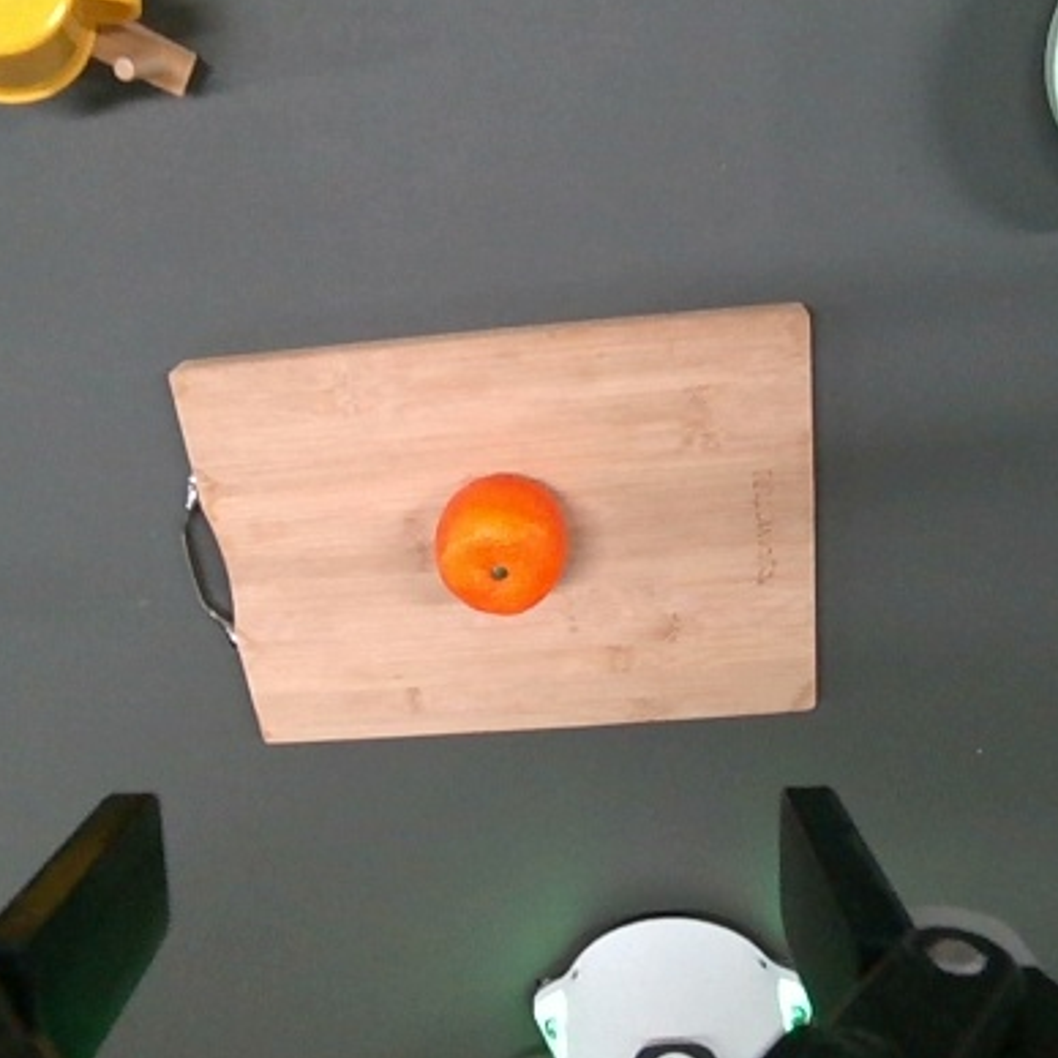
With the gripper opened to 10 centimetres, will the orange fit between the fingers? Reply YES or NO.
YES

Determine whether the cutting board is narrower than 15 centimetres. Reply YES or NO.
NO

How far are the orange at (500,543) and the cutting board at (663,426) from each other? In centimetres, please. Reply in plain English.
My estimate is 10.6 centimetres.

